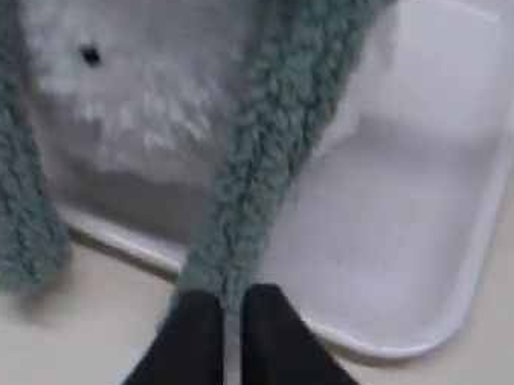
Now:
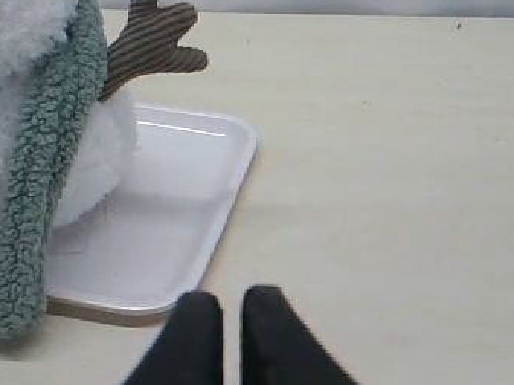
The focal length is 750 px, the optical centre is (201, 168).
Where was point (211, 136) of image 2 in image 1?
[474, 18]
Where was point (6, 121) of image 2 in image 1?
[220, 60]
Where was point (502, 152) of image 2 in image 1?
out of view
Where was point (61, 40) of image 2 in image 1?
out of view
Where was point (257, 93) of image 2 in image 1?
out of view
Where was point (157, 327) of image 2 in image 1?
[402, 369]
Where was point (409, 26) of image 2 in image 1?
out of view
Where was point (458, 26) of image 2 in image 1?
out of view
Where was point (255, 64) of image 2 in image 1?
out of view
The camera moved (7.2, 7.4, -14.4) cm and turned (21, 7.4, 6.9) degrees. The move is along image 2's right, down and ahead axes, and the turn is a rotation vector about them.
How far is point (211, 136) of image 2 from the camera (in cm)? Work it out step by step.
Match in image 1: (474, 18)
Lens distortion: small
Without the rotation = (474, 18) rotated by (-21, -7.4, -6.9) degrees = (363, 271)
Disparity in x = 363 − 211 = 152 px
Pixels from centre = 363 − 201 = 162 px
Depth = (focal length × move right − pixels from centre × move ahead) ÷ disparity = (750 × 7.2 − 162 × (-14.4)) ÷ 152 = (5400 − (-2332.8)) ÷ 152 = 7732.8 ÷ 152 = 50.9 cm
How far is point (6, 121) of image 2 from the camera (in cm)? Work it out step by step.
Match in image 1: (220, 60)
Lens distortion: small
Without the rotation = (220, 60) rotated by (-21, -7.4, -6.9) degrees = (125, 343)
Disparity in y = 343 − 121 = 222 px
Pixels from centre = 343 − 168 = 175 px
Depth = (focal length × move down − pixels from centre × move ahead) ÷ disparity = (750 × 7.4 − 175 × (-14.4)) ÷ 222 = (5550 − (-2520)) ÷ 222 = 8070 ÷ 222 = 36.4 cm
